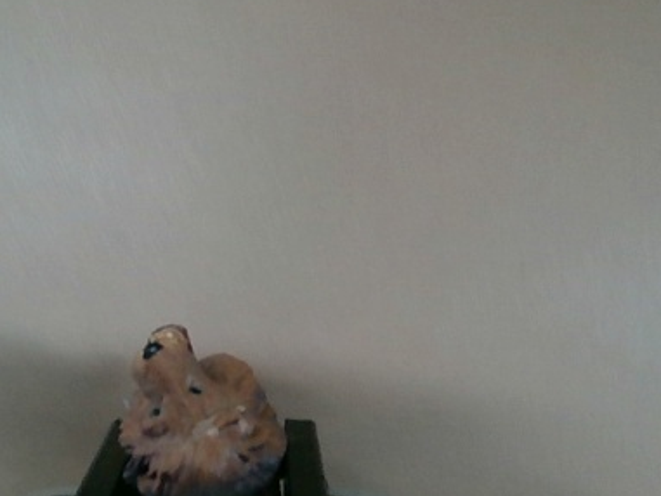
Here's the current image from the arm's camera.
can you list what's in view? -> there's a brown animal figurine, two dark gripper fingers on either side of it, and a plain wall-like surface behind.
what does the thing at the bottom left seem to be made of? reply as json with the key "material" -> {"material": "painted resin or ceramic"}
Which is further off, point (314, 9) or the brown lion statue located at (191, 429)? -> point (314, 9)
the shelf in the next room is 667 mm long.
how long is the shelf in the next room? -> the shelf in the next room is 667 mm long.
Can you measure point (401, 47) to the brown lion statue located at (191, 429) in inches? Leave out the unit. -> 5.9
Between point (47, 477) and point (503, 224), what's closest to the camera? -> point (47, 477)
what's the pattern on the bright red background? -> the background isn't bright red, it's a fairly plain greyish beige.
